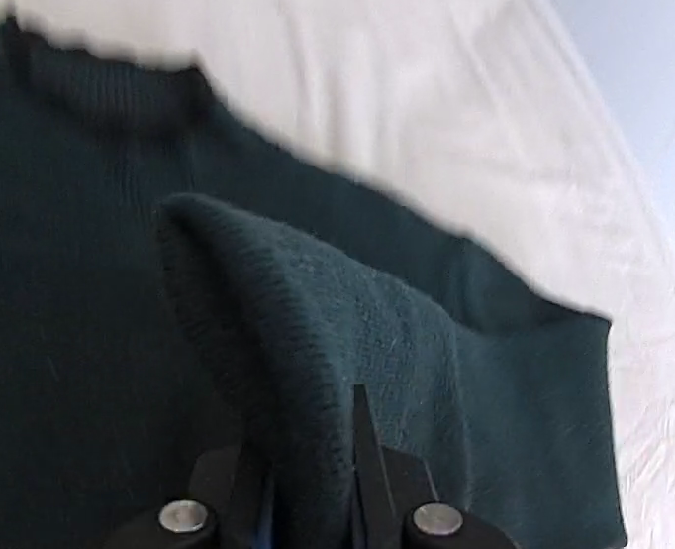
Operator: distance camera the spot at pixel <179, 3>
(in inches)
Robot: 11.7
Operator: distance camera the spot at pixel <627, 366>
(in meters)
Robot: 0.446
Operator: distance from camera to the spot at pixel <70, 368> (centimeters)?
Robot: 17.5
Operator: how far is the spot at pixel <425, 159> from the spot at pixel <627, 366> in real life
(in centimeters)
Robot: 23.9
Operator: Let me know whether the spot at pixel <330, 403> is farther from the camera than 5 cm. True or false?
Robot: True
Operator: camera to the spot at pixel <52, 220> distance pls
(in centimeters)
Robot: 19.1
